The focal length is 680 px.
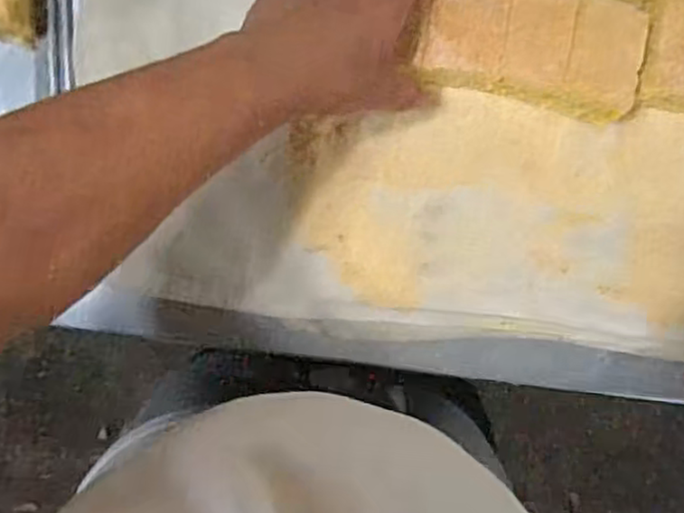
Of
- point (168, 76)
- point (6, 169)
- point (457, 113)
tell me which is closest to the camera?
point (6, 169)

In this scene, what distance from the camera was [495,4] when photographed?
1.525ft

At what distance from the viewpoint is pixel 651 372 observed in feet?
1.709

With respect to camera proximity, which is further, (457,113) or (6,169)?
(457,113)

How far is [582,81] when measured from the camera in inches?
18.13

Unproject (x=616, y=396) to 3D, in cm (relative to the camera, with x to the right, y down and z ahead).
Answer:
(22.7, 11.6, 53.3)

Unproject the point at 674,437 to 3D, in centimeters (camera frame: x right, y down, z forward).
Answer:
(26.4, 14.5, 50.6)

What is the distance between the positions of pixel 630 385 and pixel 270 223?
0.316 m

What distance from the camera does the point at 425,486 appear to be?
352mm

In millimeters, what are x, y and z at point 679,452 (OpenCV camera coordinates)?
(265, 156, 501)

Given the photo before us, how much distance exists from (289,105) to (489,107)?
0.634 ft

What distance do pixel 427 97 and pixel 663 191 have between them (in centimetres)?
20.8

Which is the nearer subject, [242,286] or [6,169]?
[6,169]

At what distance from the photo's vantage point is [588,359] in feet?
1.761

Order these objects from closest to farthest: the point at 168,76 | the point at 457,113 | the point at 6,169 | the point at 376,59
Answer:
1. the point at 6,169
2. the point at 168,76
3. the point at 376,59
4. the point at 457,113

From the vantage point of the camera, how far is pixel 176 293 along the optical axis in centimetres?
54.4

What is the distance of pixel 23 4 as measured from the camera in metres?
0.520

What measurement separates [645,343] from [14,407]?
16.97 inches

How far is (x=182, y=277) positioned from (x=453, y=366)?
8.63 inches

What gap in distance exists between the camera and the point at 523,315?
54.4 centimetres

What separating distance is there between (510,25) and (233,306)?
29.1 cm

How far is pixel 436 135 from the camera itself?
523 mm

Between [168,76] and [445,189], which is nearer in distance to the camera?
[168,76]
